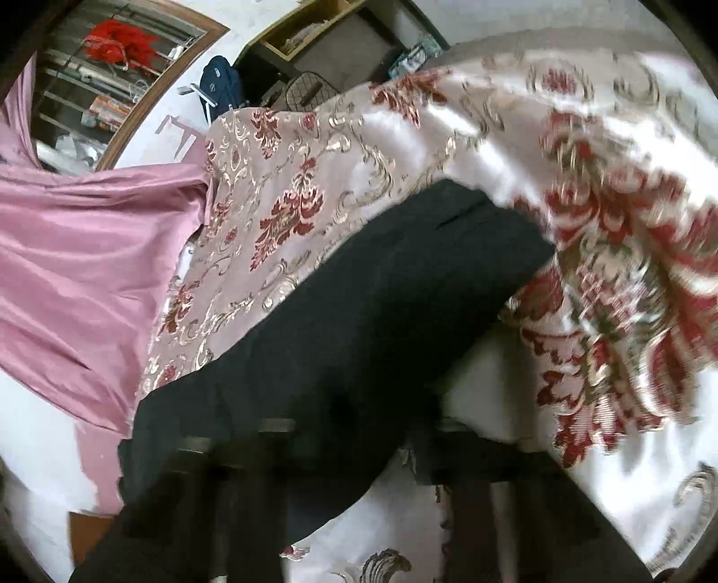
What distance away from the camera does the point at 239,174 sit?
0.578 m

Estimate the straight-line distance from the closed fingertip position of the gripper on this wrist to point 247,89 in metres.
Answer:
0.899

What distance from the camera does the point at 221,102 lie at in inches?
25.80

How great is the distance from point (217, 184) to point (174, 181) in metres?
0.144

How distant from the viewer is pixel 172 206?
0.728 meters

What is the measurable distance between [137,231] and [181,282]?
0.333m

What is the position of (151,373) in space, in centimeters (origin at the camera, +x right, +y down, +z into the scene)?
(-60.4, 20.3, 59.3)

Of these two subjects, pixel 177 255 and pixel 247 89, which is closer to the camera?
pixel 247 89

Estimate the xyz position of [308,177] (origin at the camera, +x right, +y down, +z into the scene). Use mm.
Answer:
(-65, -148, 298)

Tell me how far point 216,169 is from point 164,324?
18.80 inches

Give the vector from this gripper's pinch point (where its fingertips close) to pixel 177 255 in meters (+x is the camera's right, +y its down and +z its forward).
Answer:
(-0.623, -0.194, 0.628)

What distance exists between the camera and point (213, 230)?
0.563 meters

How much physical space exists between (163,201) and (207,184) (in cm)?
20.6

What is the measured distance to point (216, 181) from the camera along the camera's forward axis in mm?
682

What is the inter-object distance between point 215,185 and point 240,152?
0.555 feet

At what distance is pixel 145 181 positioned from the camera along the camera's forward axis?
0.572 metres

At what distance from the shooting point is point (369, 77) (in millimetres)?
1123

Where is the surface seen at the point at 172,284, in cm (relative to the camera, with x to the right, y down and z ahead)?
(-59.3, -5.5, 70.5)

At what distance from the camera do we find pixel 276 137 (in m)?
0.444

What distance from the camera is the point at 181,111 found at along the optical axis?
699mm

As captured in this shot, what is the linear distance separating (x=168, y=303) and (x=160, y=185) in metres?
0.384
